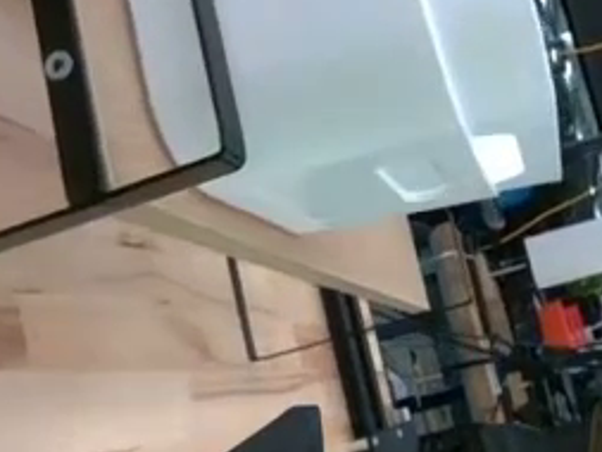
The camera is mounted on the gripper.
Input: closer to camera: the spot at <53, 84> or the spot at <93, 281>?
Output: The spot at <53, 84>
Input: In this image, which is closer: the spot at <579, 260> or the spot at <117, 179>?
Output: The spot at <117, 179>
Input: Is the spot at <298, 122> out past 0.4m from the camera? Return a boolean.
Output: False
